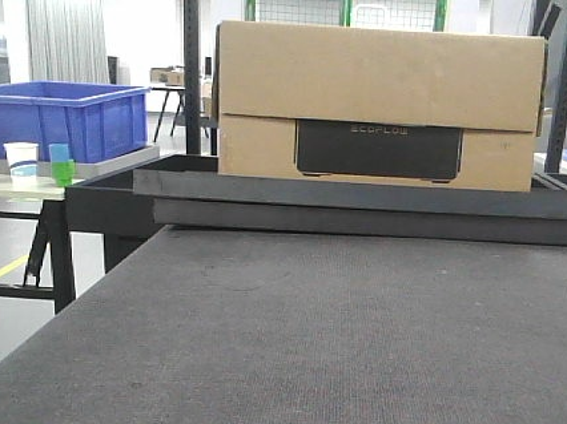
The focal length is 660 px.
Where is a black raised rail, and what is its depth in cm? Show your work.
Position in the image: (457, 214)
Opposite edges: (454, 240), (456, 191)
Apparent size = sqrt((456 - 454)^2 + (240 - 191)^2) = 49 px
Real size ≈ 7.3 cm
Depth = focal length * real size / apparent size = 660 * 7.3 / 49 = 98.3 cm
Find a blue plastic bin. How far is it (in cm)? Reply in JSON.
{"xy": [49, 118], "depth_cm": 141.1}
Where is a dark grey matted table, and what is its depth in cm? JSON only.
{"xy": [523, 346], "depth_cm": 60.1}
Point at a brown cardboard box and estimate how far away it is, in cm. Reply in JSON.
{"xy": [378, 108], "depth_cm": 92.6}
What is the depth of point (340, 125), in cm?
93.4
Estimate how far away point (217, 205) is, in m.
0.94
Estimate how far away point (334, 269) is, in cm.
80.7
